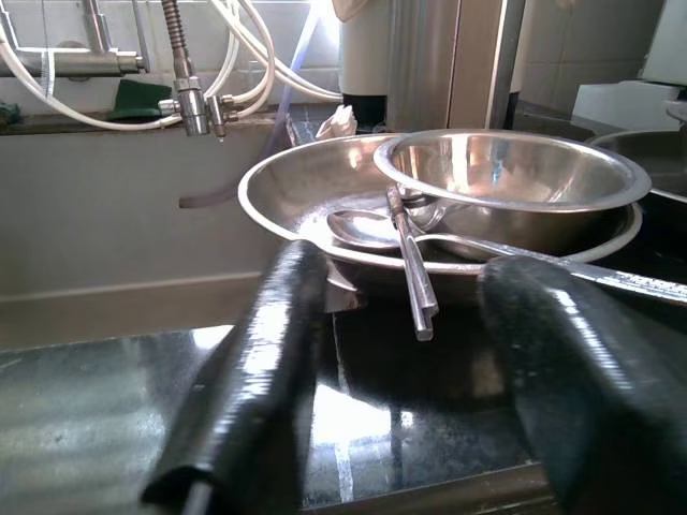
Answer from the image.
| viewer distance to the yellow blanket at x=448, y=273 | yellow blanket not visible |
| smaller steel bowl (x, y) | x=510, y=171 |
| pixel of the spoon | x=360, y=226 |
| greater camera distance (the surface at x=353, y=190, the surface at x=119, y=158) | the surface at x=119, y=158 |
